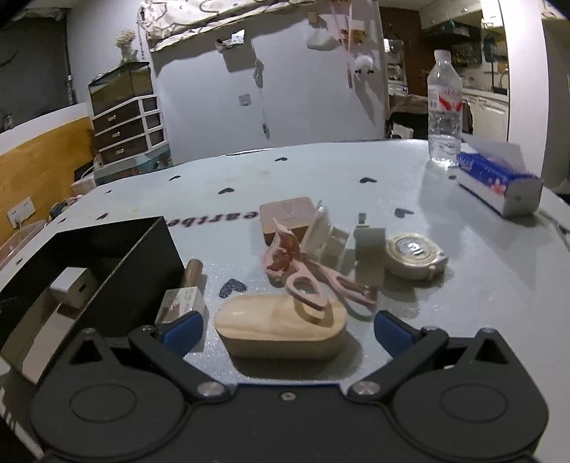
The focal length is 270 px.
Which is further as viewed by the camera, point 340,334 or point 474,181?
point 474,181

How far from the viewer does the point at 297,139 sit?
123.7 cm

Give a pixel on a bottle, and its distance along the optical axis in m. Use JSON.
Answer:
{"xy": [444, 110], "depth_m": 0.375}

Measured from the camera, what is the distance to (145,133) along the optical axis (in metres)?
1.054

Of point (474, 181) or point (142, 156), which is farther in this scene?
point (142, 156)

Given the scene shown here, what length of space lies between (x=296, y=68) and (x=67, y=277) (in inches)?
48.14

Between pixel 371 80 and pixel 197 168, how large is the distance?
37.03 inches

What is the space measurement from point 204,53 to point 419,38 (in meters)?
2.929

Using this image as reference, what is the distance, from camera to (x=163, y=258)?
0.693 ft

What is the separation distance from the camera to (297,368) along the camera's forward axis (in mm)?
159

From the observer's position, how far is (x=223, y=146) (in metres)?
1.285

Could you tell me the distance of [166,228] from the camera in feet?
0.708

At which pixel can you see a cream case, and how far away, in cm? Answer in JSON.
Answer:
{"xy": [271, 328], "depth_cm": 16.0}

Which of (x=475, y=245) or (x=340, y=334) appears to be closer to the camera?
(x=340, y=334)

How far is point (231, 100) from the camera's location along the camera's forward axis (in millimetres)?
1151

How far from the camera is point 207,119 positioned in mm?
1212

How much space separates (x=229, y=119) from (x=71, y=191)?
1.000 m

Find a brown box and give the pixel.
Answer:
(287, 217)

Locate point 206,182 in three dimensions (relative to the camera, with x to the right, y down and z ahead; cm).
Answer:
(-16.9, -12.9, 50.3)

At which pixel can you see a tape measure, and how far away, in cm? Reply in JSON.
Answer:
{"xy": [413, 255], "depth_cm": 21.0}

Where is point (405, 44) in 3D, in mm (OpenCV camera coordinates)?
(1440, -2536, 2362)
